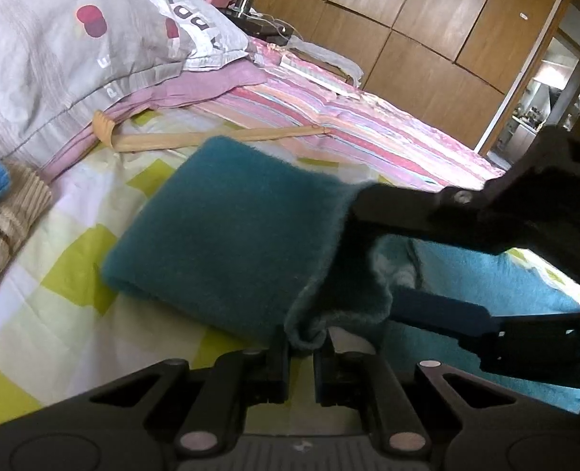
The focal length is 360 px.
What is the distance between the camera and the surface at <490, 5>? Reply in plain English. The distance between the lens and the surface at <490, 5> is 1.510 m.
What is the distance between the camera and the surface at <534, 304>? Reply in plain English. The distance between the lens and the surface at <534, 304> is 0.331 m.
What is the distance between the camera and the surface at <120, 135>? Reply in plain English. The distance between the lens and the surface at <120, 135> is 0.296 m.
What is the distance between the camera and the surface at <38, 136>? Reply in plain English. The distance between the lens and the surface at <38, 136> is 0.204 m.
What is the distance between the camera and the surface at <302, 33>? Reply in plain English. The distance between the lens and the surface at <302, 33> is 1.863 m.
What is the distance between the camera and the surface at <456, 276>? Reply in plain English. The distance between the lens and the surface at <456, 276> is 0.300 m.
